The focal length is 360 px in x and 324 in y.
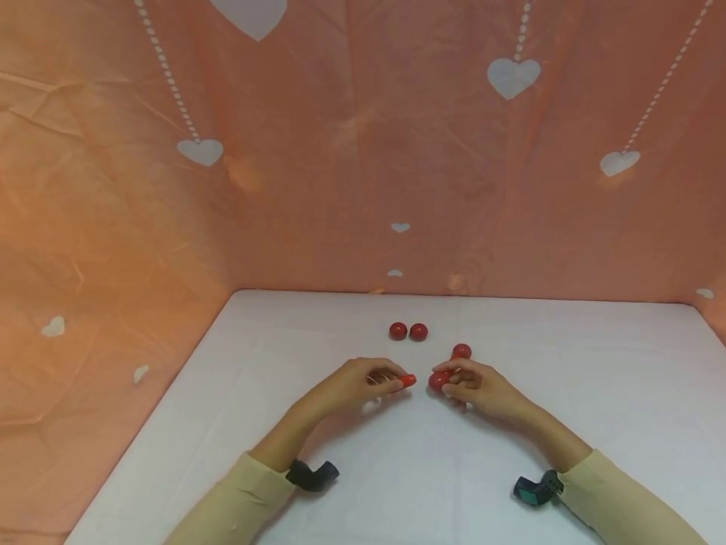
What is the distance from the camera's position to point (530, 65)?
37.4 cm

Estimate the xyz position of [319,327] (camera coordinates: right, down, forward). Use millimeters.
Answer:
(-82, 120, 720)

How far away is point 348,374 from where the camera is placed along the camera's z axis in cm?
50.3

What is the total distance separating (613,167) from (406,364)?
48.4 cm

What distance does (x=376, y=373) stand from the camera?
1.859 feet

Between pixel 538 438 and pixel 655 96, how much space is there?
20.21 inches

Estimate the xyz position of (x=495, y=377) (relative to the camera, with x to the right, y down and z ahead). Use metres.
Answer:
(0.198, 0.176, 0.515)

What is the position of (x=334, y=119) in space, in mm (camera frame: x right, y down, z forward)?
(-36, -219, 469)

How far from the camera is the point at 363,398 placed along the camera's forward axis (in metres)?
0.522

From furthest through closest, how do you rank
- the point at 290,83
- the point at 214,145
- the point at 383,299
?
the point at 383,299
the point at 214,145
the point at 290,83

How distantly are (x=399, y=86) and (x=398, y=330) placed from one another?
0.452 meters

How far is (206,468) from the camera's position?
534mm

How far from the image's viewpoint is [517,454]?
19.12 inches

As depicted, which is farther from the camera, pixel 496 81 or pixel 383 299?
pixel 383 299

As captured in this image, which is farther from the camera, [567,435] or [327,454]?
[327,454]

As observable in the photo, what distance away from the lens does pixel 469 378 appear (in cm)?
57.6

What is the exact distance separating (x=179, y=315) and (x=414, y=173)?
19.48 inches

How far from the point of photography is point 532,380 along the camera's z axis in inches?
22.56

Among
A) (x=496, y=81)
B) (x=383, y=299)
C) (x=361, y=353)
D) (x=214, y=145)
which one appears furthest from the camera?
(x=383, y=299)

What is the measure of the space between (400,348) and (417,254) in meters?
0.198

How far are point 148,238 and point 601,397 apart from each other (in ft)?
2.528

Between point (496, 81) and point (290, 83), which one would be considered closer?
point (496, 81)

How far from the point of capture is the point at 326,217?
61.4 cm
